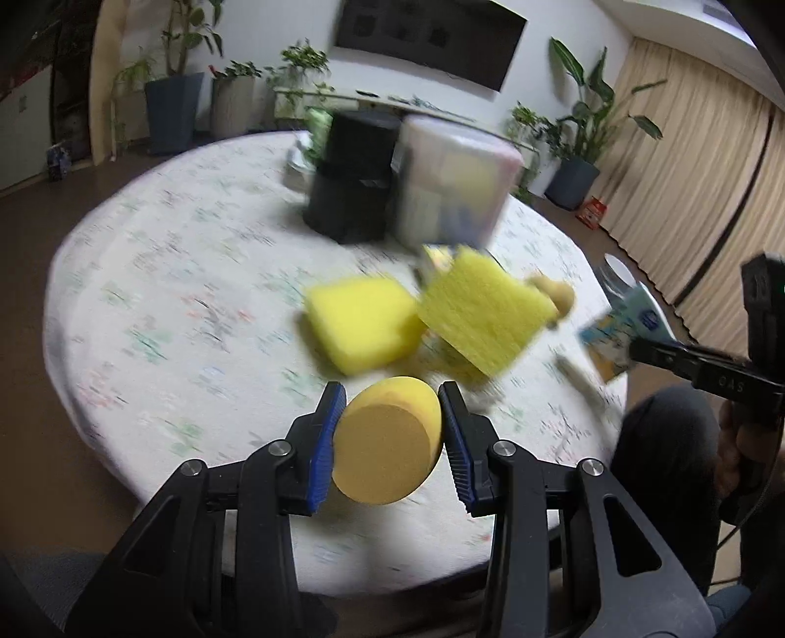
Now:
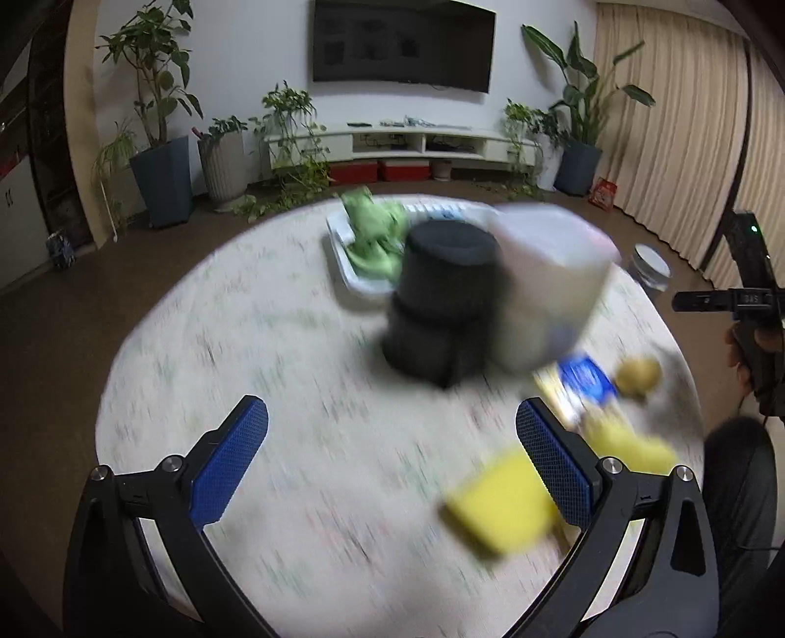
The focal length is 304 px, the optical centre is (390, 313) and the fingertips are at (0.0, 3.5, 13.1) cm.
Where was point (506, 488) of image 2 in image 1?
[362, 296]
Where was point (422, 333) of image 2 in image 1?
[328, 185]
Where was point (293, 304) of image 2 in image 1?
[247, 179]
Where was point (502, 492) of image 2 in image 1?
[356, 297]
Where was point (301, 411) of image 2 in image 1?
[221, 234]
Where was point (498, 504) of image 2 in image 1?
[347, 306]
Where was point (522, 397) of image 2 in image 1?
[413, 268]
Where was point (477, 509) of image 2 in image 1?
[324, 304]
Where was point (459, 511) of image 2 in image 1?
[310, 309]
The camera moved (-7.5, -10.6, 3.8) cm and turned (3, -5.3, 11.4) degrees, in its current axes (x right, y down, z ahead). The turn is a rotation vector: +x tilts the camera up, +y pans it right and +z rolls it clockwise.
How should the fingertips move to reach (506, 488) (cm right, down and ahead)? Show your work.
Same point in image 1: (362, 296)
Lens distortion: too large to triangulate
Depth ≈ 15.5 cm
Right of the camera ≈ 7.2 cm
Down from the camera ≈ 10.8 cm
Offset = (right, down, depth) - fingertips = (7.2, 10.8, 15.5) - (0.0, 3.5, 13.1) = (7.2, 7.3, 2.4) cm
Would closing now pinch that exact spot? no
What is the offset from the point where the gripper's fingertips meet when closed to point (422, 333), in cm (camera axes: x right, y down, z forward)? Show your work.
Same point in image 1: (328, 185)
Lens distortion: too large to triangulate
Depth ≈ 21.6 cm
Right of the camera = (x - centre x) × depth / focal length = (422 - 390) × 21.6 / 304 = 2.3 cm
Down from the camera = (y - centre y) × depth / focal length = (333 - 313) × 21.6 / 304 = 1.4 cm
Offset = (right, down, depth) - fingertips = (2.3, 1.4, 21.6) - (0.0, 3.5, 13.1) = (2.3, -2.1, 8.5) cm
Would closing now pinch that exact spot? no
